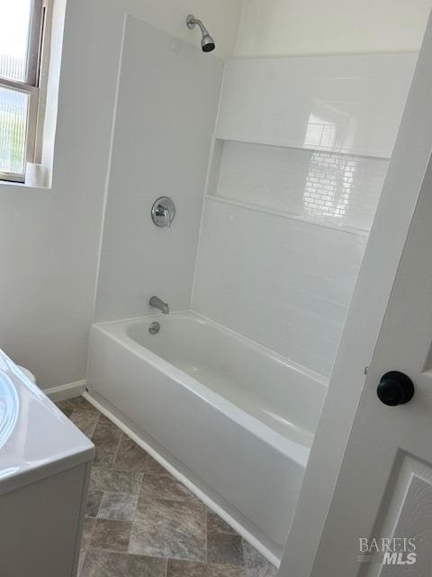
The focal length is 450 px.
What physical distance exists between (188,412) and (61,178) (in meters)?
1.33

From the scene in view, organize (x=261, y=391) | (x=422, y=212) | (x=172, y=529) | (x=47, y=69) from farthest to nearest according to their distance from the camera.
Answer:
(x=261, y=391)
(x=47, y=69)
(x=172, y=529)
(x=422, y=212)

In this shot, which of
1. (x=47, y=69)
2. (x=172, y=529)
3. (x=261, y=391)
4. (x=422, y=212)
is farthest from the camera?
(x=261, y=391)

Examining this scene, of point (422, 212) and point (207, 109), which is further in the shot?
point (207, 109)

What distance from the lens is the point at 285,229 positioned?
255 centimetres

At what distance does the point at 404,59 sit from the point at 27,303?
216 centimetres

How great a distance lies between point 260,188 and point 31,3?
58.9 inches

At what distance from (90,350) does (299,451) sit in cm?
142

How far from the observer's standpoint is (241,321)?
9.25 ft

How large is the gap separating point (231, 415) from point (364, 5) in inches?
81.3

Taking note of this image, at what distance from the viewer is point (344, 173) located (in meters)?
2.33

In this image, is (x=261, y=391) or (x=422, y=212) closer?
(x=422, y=212)

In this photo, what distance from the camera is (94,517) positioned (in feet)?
5.97

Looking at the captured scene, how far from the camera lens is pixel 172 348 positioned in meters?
2.94

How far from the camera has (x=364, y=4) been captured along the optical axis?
220 cm

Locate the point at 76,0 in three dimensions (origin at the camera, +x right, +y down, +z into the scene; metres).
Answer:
(-0.65, -1.34, 2.08)

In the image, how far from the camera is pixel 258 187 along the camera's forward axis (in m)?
2.73

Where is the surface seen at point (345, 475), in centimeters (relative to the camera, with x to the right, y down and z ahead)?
(34, 49, 117)

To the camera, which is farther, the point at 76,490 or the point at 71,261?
the point at 71,261

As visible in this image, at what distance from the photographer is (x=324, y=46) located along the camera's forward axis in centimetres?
235

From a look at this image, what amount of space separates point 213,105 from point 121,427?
1.97 meters

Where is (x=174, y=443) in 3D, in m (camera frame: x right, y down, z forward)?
(-0.20, 0.74, 2.13)

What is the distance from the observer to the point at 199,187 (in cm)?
287
